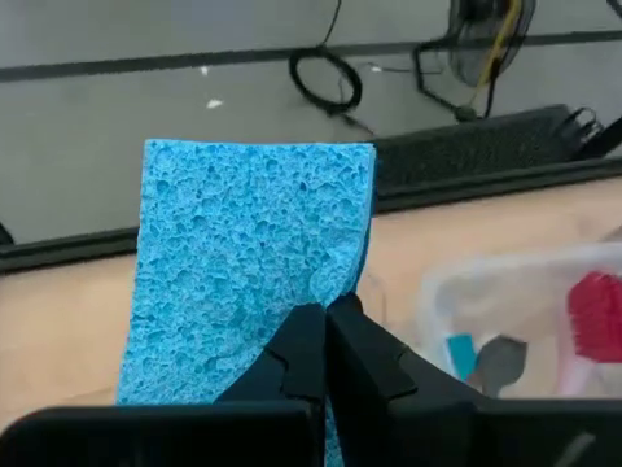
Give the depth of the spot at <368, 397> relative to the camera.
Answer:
Relative to the camera, the spot at <368, 397> sits at a depth of 0.2 ft.
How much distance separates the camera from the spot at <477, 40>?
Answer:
The spot at <477, 40> appears at a camera distance of 5.3 ft.
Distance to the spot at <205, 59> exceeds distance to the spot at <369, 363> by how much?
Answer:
Measured from the camera, the spot at <205, 59> sits behind the spot at <369, 363> by 5.0 ft.
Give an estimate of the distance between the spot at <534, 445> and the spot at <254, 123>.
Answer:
In the real scene, the spot at <534, 445> and the spot at <254, 123> are separated by 5.0 ft, point to point.
